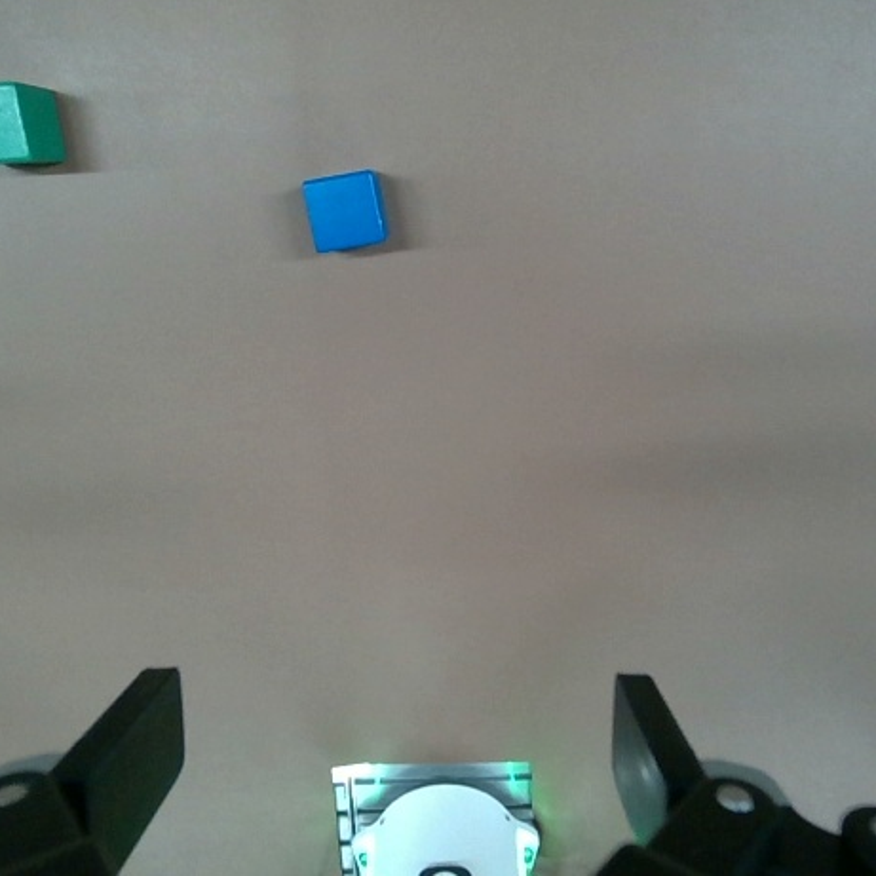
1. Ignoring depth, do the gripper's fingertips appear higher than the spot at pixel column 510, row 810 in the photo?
yes
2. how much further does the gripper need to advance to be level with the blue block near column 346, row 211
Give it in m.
roughly 0.377m
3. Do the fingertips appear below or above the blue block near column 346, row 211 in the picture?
below
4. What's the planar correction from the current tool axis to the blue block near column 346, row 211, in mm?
62mm to the left, 166mm up
